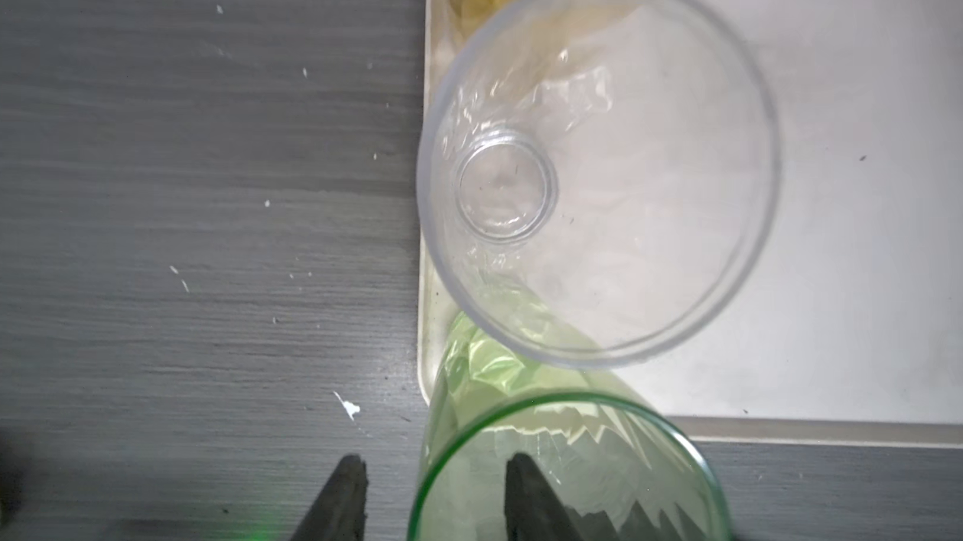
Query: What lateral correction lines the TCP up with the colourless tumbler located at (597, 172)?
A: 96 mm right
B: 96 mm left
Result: A
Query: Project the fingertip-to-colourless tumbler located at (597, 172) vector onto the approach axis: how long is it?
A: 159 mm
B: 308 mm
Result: A
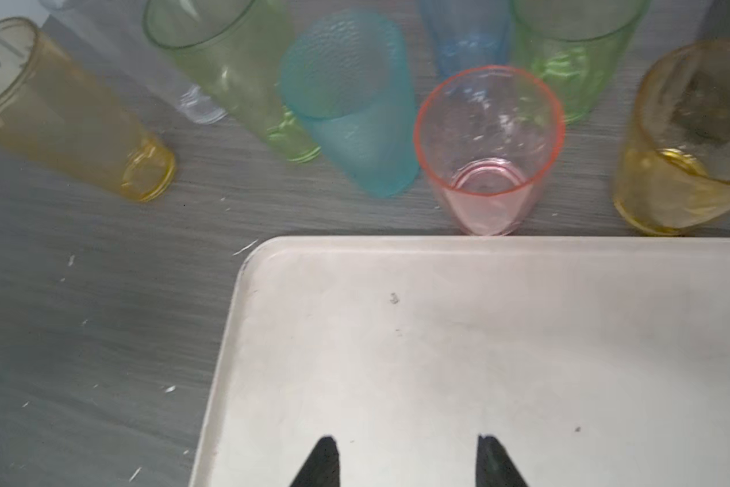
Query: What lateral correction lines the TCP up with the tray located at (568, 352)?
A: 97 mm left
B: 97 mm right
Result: B
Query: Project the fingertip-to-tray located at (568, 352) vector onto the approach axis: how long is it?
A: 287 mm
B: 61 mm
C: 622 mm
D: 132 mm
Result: D
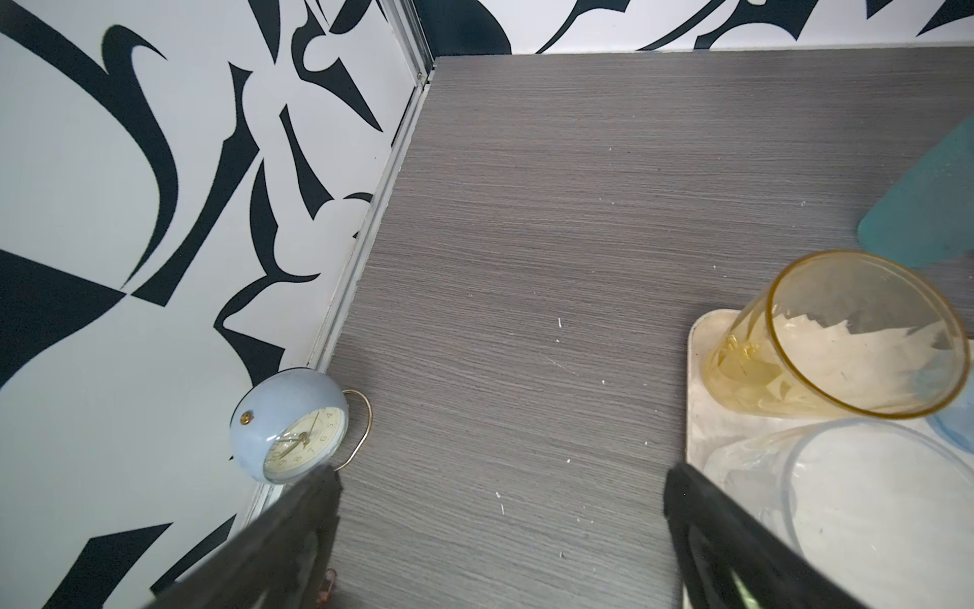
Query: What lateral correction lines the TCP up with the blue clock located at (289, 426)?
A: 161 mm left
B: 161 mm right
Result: A
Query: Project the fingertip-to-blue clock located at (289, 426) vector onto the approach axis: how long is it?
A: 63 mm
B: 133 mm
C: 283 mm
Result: B
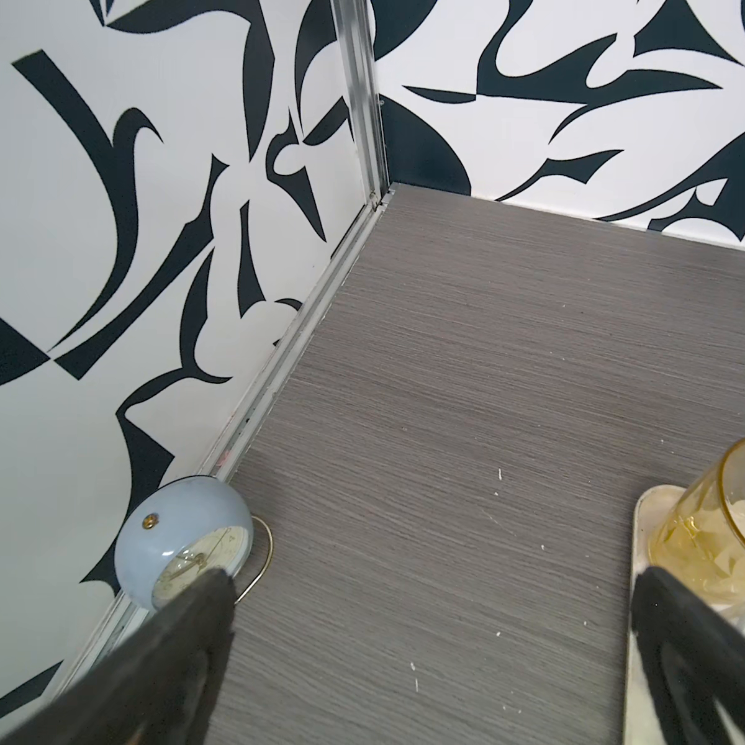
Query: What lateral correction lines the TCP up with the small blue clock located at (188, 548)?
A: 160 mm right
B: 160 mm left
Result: B
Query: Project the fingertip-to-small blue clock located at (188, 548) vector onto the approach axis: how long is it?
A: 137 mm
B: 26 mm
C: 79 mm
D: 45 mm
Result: A
